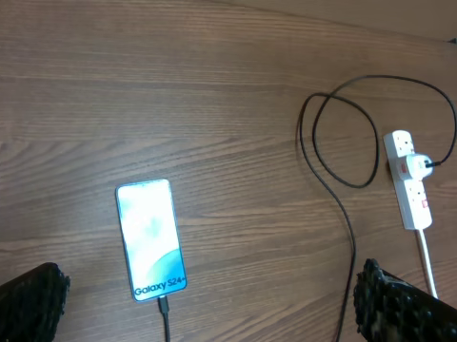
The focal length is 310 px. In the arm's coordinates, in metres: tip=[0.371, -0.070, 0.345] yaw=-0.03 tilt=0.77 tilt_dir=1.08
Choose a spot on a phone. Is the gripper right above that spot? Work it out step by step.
Phone: pixel (148, 218)
Spot straight below the gripper: (108, 248)
Offset right in the image ≈ 0.049 m
Offset up in the image ≈ 0.042 m
Image right, in the arm's axes = (cos(yaw), sin(yaw)) = (cos(-0.03), sin(-0.03)) = (1.000, -0.030)
Image up, in the arm's axes = (-sin(yaw), cos(yaw)) = (0.030, 1.000)
Move = offset right × image right + offset up × image up = 0.049 × (1.000, -0.030) + 0.042 × (0.030, 1.000) = (0.050, 0.041) m
Goal = tip + move = (0.371, -0.070) + (0.050, 0.041) = (0.421, -0.029) m
Distance to move = √(0.050² + 0.041²) = 0.065 m
Lined up (within 0.02 m)? 0.065 ≥ 0.02, so no
